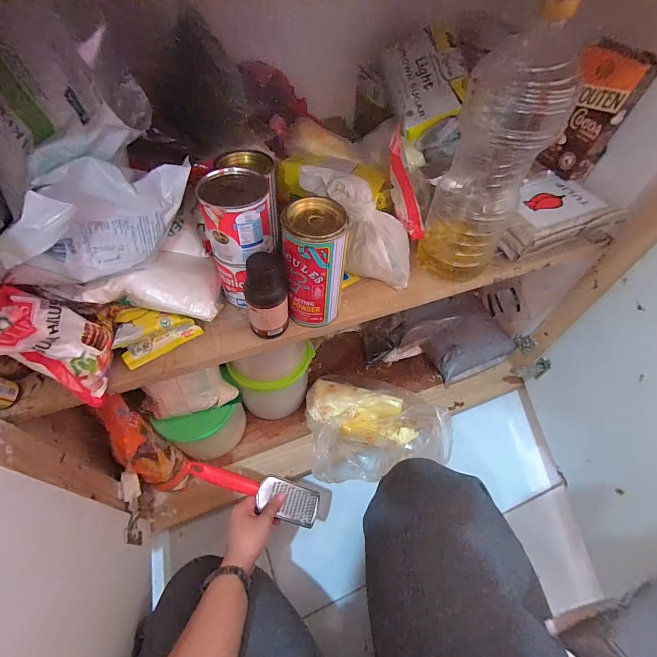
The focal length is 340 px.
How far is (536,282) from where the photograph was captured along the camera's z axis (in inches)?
28.97

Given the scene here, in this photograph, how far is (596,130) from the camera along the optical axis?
484 millimetres

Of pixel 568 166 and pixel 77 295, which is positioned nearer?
pixel 77 295

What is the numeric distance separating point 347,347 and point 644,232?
59.8cm

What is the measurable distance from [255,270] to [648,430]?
630 millimetres

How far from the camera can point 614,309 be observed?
578 mm

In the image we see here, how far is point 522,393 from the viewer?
0.866 m

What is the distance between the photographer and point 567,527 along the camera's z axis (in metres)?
0.687

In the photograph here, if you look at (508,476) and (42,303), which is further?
(508,476)

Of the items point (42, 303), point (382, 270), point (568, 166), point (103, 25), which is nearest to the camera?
point (103, 25)

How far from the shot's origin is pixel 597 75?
1.512 feet

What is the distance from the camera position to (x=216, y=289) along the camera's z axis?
0.422 metres

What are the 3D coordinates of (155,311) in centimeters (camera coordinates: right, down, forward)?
(-21.1, -2.0, 41.5)

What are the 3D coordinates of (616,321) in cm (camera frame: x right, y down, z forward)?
(48.6, -1.2, 57.4)

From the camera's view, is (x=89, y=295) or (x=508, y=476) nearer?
(x=89, y=295)

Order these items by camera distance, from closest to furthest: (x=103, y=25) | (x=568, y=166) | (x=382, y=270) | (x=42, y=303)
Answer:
1. (x=103, y=25)
2. (x=42, y=303)
3. (x=382, y=270)
4. (x=568, y=166)

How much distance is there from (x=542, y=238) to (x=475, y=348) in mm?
413

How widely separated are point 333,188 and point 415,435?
52.6cm

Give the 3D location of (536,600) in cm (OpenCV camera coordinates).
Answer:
(23.9, 31.2, 39.0)

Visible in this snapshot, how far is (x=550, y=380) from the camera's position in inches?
28.87

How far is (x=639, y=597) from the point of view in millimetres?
244

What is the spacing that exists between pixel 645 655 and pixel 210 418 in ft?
1.828

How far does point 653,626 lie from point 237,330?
0.445 m
